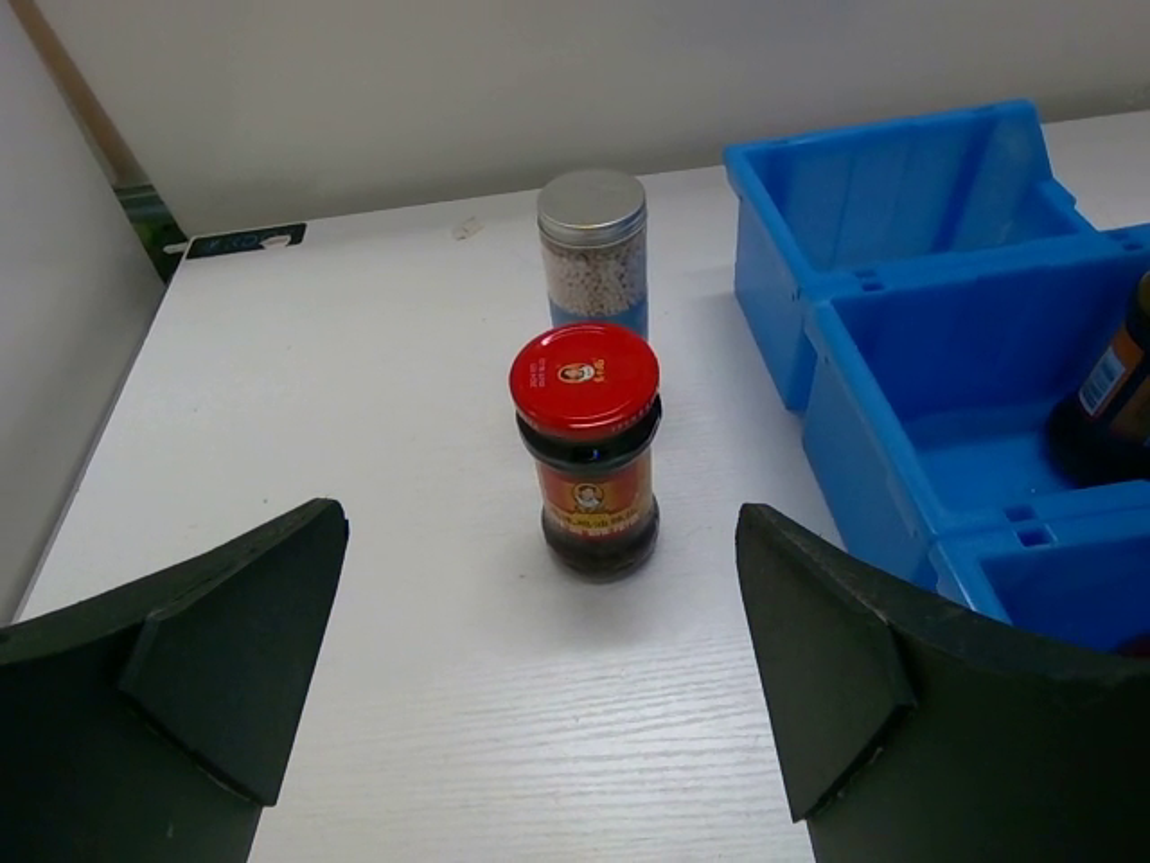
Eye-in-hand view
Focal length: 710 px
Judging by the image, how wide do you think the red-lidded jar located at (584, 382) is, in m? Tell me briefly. About 0.053 metres across.
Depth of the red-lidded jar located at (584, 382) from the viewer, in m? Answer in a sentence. That's 0.306 metres.
